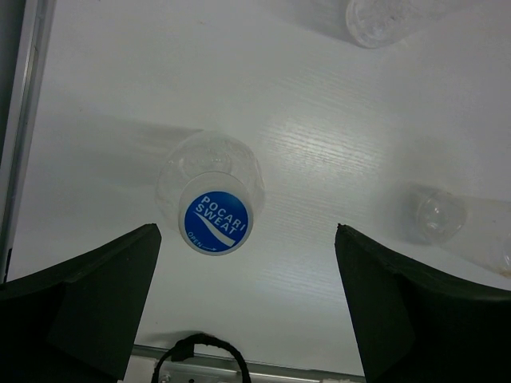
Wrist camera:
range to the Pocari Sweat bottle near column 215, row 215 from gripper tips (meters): 0.03
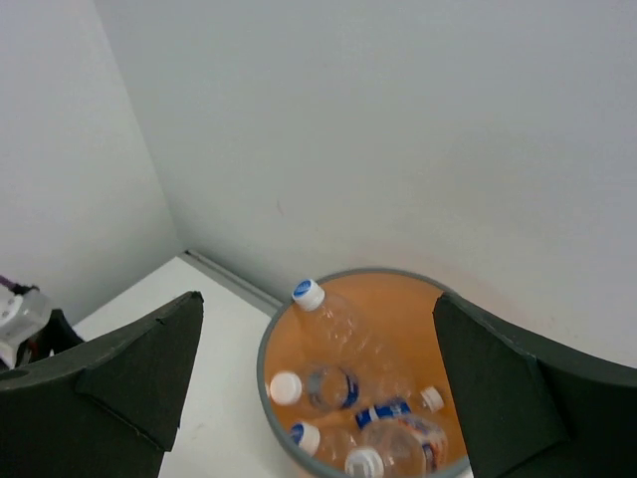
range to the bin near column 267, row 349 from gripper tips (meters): 0.27
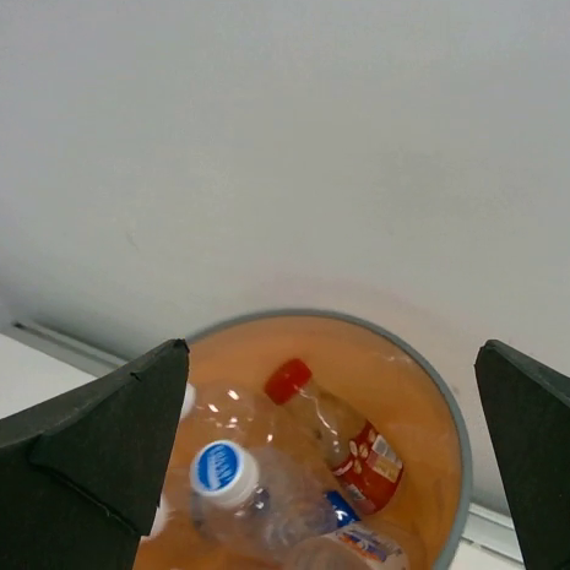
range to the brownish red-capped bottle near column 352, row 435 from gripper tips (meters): 0.28
